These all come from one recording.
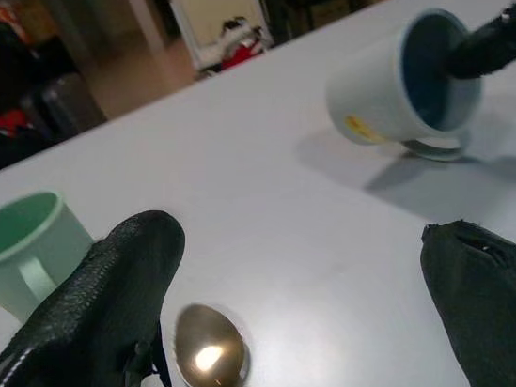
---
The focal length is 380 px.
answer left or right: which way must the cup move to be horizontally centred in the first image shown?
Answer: Left.
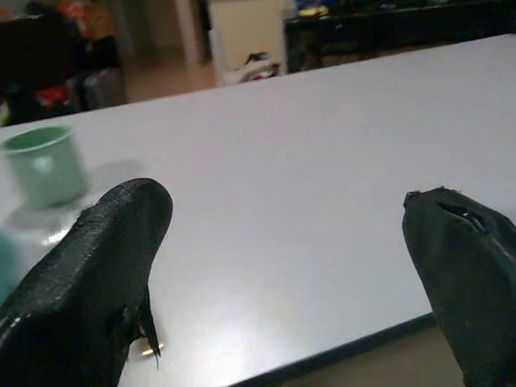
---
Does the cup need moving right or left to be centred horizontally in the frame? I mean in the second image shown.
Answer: Right.
